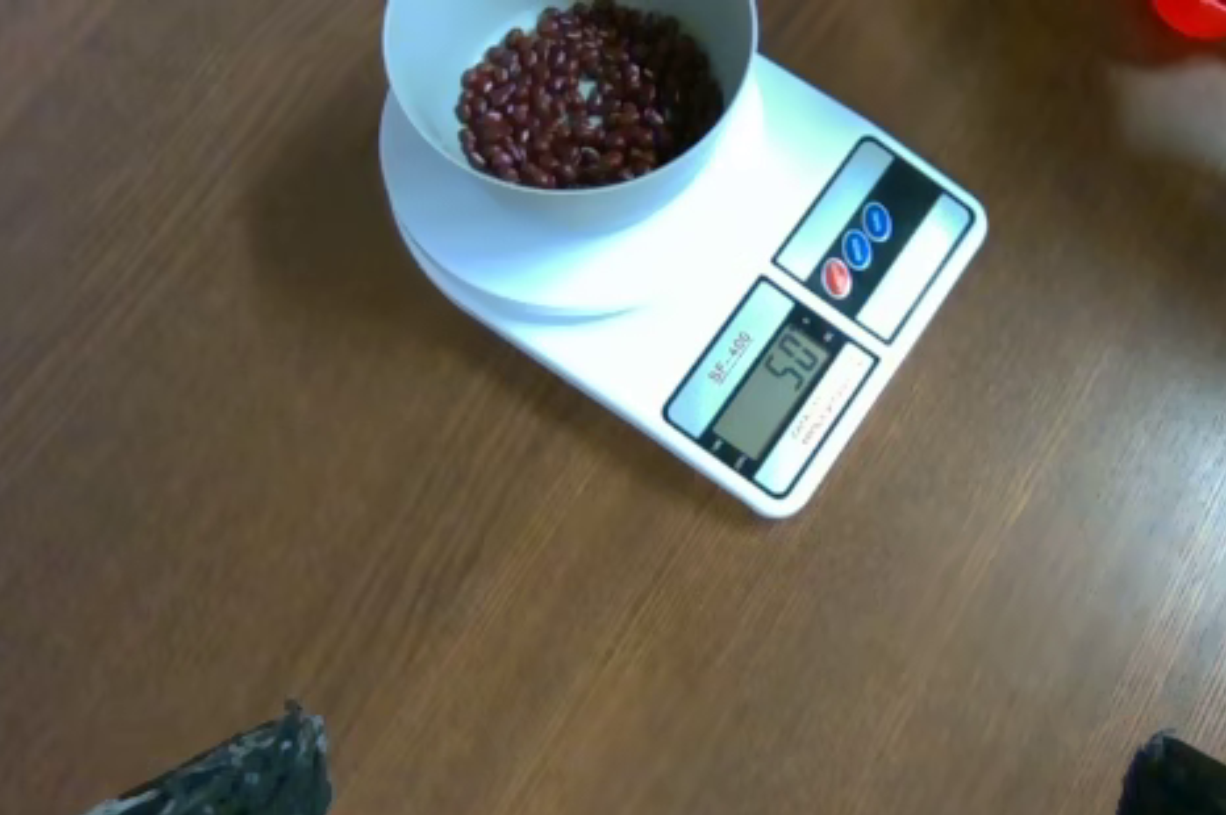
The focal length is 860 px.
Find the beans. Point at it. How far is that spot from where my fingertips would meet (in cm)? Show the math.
Where the fingertips would meet: pixel (729, 777), depth ≈ 9.5 cm
Beans: pixel (585, 95), depth ≈ 31.2 cm
Ahead = object depth − fingertip depth = 31.2 − 9.5 = 21.7 cm
Right of the fingertips ≈ -5.5 cm
Down from the fingertips ≈ -17.3 cm
Total distance = √(ahead² + right² + down²) = √(21.7² + (-5.5)² + (-17.3)²) = 28.3 cm
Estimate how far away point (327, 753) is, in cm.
30.6
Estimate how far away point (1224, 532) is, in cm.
33.0
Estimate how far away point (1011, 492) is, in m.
0.331
